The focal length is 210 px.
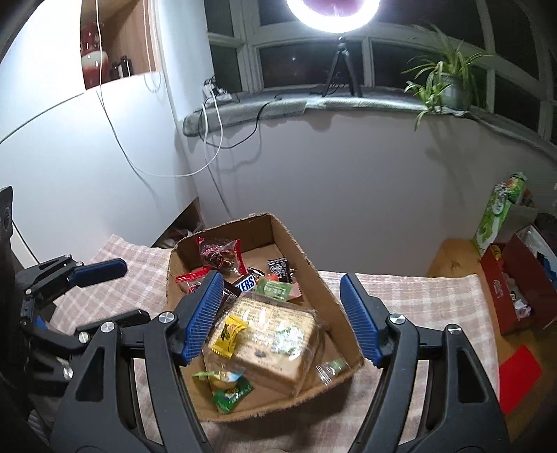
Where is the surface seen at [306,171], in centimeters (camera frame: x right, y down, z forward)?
(7.9, -14.4, 63.6)

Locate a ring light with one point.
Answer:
(332, 10)

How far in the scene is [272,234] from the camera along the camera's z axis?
13.94 inches

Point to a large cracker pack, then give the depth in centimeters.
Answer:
(274,343), 19.2 centimeters

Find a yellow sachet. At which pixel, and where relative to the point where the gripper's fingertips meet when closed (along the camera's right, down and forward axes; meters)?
(228, 336), offset (-0.054, 0.083, 0.063)

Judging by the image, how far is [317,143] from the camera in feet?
1.88

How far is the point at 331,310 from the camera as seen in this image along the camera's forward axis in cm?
20.8

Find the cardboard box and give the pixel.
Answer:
[327,285]

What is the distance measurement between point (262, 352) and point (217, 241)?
18.5 cm

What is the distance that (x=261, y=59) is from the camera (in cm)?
107.9

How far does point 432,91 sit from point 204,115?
0.65 m

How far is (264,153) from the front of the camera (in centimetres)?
64.0

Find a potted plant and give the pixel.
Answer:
[444, 87]

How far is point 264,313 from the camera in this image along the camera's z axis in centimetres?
21.6

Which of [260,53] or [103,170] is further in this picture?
[260,53]

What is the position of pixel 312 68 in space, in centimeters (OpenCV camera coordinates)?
(19.7, -91.2, 105.6)

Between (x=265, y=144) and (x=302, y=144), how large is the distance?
112 mm

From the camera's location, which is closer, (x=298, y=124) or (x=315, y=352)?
(x=315, y=352)

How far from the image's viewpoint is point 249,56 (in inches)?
40.78

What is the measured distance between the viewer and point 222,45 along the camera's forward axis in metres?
0.85

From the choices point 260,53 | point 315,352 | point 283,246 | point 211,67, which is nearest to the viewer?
point 315,352

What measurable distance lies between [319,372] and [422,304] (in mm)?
168

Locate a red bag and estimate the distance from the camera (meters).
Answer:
[220,254], 0.298 meters
